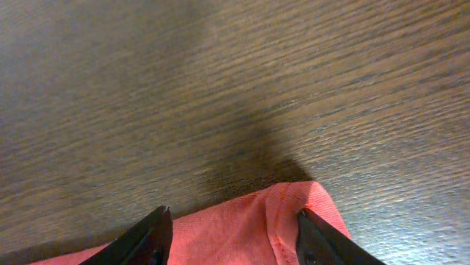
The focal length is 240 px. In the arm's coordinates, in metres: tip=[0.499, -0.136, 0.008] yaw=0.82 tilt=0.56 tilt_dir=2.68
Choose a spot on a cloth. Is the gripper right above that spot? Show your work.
Cloth: at (242, 232)
Going straight down, the gripper lands at: (237, 211)
Error right in the image ≈ 0.003 m
Error up in the image ≈ -0.008 m
Image right, in the arm's axes = (cos(yaw), sin(yaw)) = (cos(0.82), sin(0.82)) = (0.682, 0.731)
Image up, in the arm's axes = (-sin(yaw), cos(yaw)) = (-0.731, 0.682)
Move = error right × image right + error up × image up = 0.003 × (0.682, 0.731) + (-0.008) × (-0.731, 0.682) = (0.008, -0.003) m
New position = tip + move = (0.499, -0.136) + (0.008, -0.003) = (0.507, -0.139) m
Length of the move = √(0.008² + (-0.003)²) = 0.009 m
Lined up (within 0.02 m)? 0.009 < 0.02, so yes
